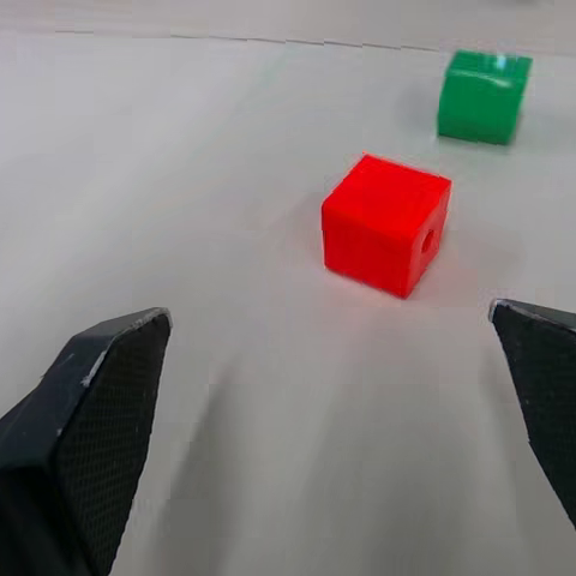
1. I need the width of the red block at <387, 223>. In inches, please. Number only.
1.6
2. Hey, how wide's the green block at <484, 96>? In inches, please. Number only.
1.2
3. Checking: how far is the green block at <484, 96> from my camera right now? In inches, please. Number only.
7.1
